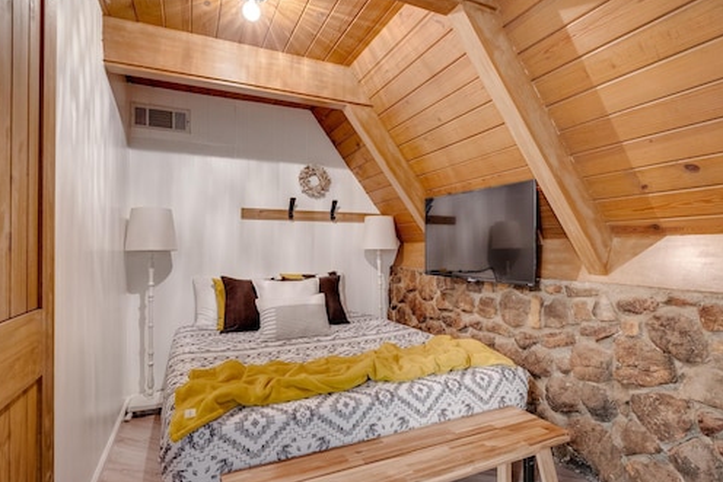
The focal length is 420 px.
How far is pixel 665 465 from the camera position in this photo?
6.16ft

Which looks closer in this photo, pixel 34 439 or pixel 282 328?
pixel 34 439

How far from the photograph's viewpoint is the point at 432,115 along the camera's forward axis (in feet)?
8.97

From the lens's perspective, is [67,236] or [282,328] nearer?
[67,236]

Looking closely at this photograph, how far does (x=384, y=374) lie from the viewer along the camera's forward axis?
6.26ft

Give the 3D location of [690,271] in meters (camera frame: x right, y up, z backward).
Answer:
(1.48, -0.14, -1.83)

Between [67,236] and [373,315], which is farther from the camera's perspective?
[373,315]

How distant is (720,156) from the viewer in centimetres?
158

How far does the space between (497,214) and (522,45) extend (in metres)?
1.10

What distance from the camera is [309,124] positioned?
13.0 feet

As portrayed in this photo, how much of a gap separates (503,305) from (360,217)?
5.84ft

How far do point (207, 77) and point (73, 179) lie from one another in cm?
118

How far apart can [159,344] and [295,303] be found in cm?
124

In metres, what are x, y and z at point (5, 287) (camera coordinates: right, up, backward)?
(-0.83, -0.11, -1.00)

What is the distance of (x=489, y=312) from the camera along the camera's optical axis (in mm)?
2964

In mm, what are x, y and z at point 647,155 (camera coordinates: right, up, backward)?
(1254, 376, -1787)

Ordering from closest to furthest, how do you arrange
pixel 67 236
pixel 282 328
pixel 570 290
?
pixel 67 236 → pixel 570 290 → pixel 282 328

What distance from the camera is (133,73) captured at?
8.54 feet

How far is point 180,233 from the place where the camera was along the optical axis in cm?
348

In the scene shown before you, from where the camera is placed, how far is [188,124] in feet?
11.6

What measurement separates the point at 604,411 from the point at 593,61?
1741mm

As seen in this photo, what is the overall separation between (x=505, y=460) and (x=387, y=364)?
632 millimetres

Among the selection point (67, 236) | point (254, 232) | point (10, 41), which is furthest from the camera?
point (254, 232)
